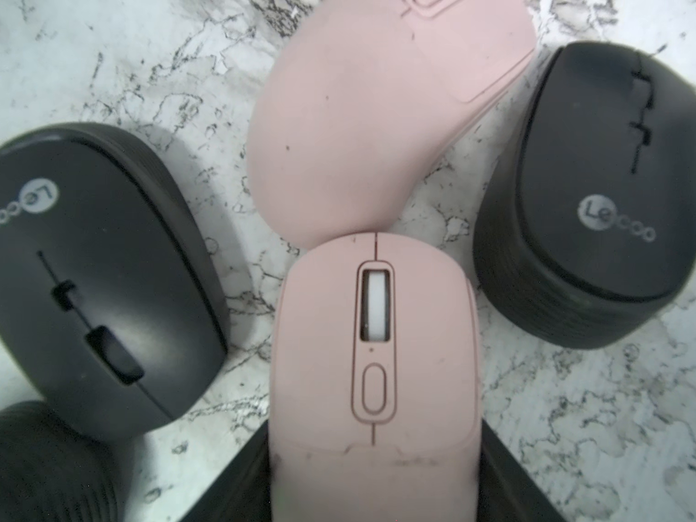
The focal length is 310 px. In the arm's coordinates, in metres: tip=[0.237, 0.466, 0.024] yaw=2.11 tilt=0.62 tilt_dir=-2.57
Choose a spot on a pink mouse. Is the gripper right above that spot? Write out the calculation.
Pink mouse: at (376, 411)
Spot straight below the gripper: (380, 432)
Gap right in the image ~ 0.000 m
Gap up in the image ~ 0.015 m
Image right, in the arm's axes = (cos(yaw), sin(yaw)) = (cos(2.11), sin(2.11)) = (-0.513, 0.858)
Image up, in the arm's axes = (-sin(yaw), cos(yaw)) = (-0.858, -0.513)
Move = gap right * image right + gap up * image up = 0.000 * (-0.513, 0.858) + 0.015 * (-0.858, -0.513) = (-0.013, -0.008) m
Target = tip + move = (0.237, 0.466) + (-0.013, -0.008) = (0.224, 0.458) m
Length of the move = sqrt((-0.013)**2 + (-0.008)**2) = 0.015 m
Lined up (within 0.02 m)? 0.015 < 0.02, so yes
